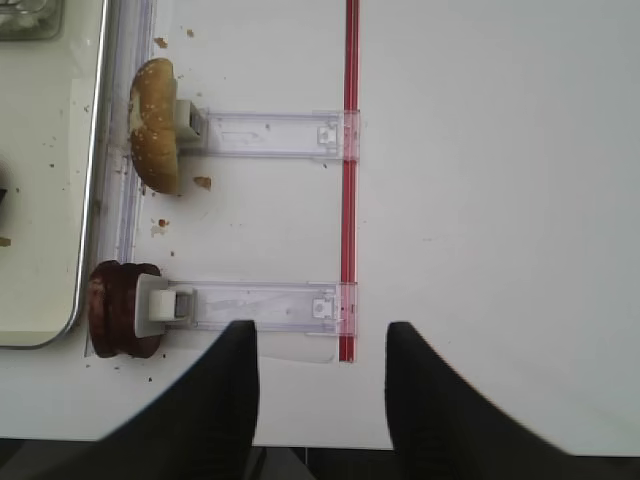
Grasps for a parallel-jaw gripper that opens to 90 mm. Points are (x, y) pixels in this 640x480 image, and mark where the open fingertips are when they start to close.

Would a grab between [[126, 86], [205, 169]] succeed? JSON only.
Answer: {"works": true}

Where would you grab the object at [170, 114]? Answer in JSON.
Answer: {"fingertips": [[118, 130], [200, 128]]}

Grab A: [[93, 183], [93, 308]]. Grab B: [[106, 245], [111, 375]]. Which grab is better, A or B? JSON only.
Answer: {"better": "B", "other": "finger_hits_object"}

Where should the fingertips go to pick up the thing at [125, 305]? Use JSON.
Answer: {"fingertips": [[143, 374], [148, 248]]}

